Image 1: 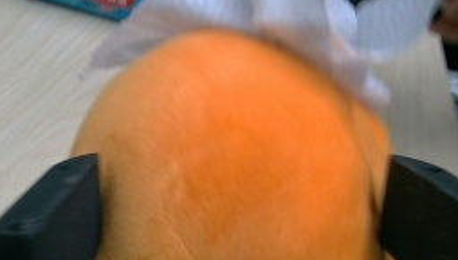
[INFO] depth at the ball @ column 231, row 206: 8.6 centimeters.
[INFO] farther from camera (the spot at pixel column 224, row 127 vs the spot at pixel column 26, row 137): The spot at pixel column 26, row 137.
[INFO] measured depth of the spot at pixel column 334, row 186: 9.2 centimeters.
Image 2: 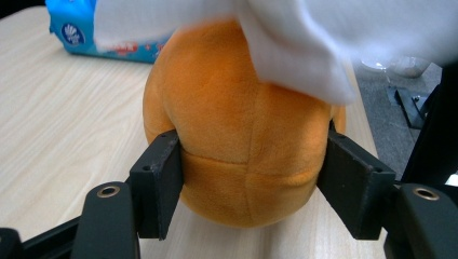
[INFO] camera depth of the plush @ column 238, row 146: 8.1 centimeters.
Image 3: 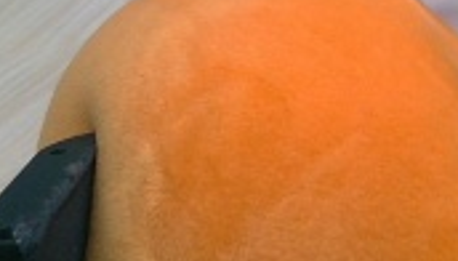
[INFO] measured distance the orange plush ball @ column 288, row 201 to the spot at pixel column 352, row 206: 0.9 centimeters.
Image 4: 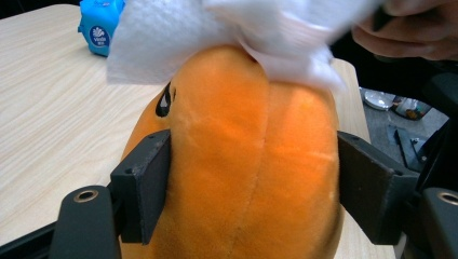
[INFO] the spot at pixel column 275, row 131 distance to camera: 7.6 centimeters.
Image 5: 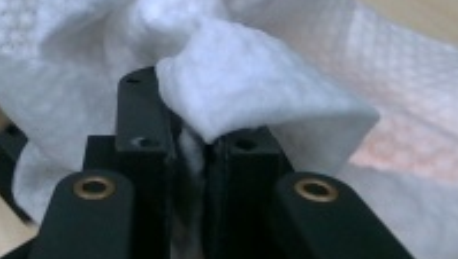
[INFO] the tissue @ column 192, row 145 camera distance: 8.7 centimeters.
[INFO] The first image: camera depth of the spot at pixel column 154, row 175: 8.8 centimeters.
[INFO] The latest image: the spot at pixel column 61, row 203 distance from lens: 6.3 centimeters.
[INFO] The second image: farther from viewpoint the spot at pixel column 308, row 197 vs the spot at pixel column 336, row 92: The spot at pixel column 308, row 197.
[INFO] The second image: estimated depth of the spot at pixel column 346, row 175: 8.2 centimeters.
